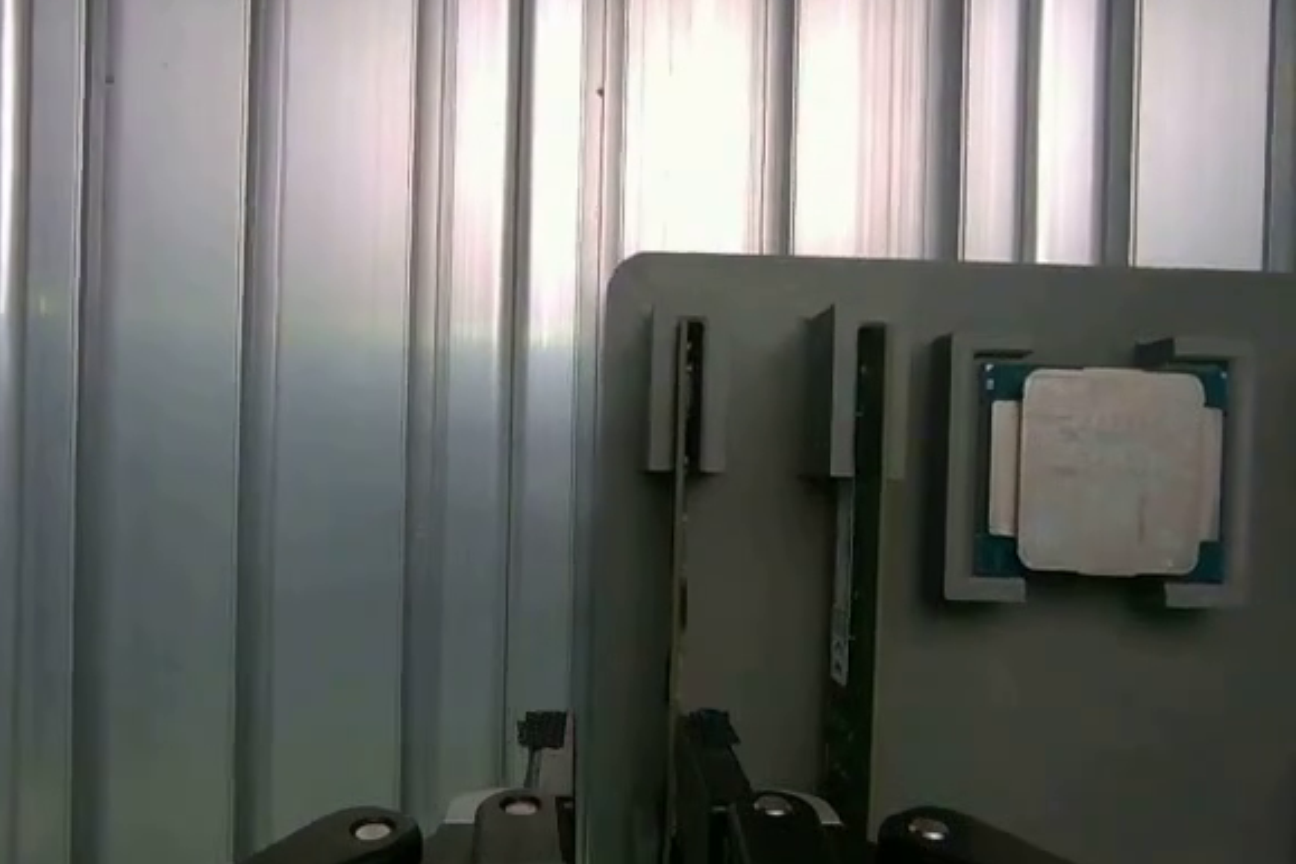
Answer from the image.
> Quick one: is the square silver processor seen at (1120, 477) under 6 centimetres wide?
Yes.
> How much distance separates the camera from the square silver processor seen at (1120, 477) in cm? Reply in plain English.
It's about 18.1 centimetres away.
